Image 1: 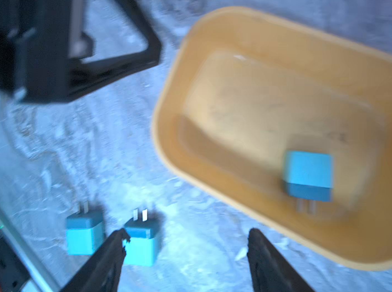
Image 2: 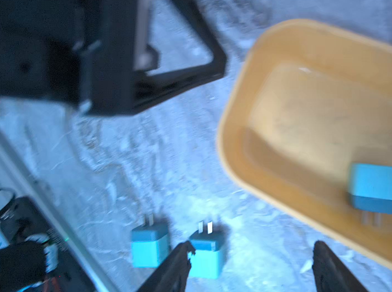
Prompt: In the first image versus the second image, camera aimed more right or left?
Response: right

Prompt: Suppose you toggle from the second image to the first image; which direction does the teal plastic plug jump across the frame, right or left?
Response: left

